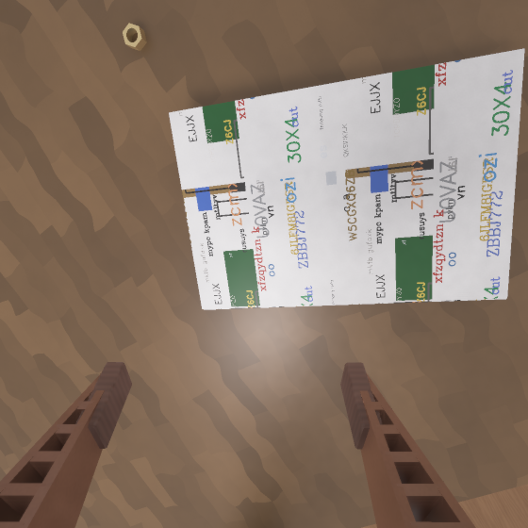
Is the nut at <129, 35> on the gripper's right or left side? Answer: Left
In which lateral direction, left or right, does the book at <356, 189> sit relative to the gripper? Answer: Right
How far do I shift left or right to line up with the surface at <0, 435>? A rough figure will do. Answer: 28cm left
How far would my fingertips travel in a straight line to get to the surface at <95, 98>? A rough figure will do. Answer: 23cm
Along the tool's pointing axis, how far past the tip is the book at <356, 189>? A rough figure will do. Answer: 11cm
